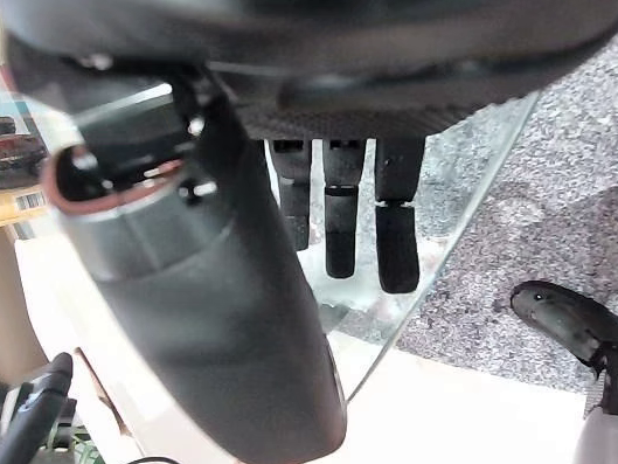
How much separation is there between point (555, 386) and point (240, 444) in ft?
1.98

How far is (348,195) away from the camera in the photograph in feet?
0.51

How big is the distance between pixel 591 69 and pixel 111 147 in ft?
1.79

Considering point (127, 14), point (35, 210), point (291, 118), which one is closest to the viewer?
point (127, 14)

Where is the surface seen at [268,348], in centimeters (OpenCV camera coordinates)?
(-0.8, 2.2, 6.8)

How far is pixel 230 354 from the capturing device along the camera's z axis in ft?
0.21

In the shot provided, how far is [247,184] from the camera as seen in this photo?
0.06 metres

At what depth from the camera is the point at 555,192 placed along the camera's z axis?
1.504ft

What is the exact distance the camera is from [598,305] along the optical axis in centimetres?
45.8

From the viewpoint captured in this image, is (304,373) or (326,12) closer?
(326,12)

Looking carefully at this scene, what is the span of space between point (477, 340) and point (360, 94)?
24.18 inches

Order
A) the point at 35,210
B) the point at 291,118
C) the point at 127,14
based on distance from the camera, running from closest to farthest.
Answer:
1. the point at 127,14
2. the point at 291,118
3. the point at 35,210

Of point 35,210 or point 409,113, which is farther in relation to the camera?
point 35,210

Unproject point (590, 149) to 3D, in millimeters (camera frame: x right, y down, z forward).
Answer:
(344, -101, 427)

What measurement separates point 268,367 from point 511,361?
1.980ft

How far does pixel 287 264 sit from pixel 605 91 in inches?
20.40

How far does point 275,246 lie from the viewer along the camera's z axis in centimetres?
6.4

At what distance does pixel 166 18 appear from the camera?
0.04m

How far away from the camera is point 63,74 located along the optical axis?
47 millimetres

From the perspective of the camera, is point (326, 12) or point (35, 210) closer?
point (326, 12)

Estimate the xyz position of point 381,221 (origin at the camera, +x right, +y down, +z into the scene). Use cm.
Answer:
(3.1, -0.5, 14.7)

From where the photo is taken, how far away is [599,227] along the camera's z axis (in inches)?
17.37
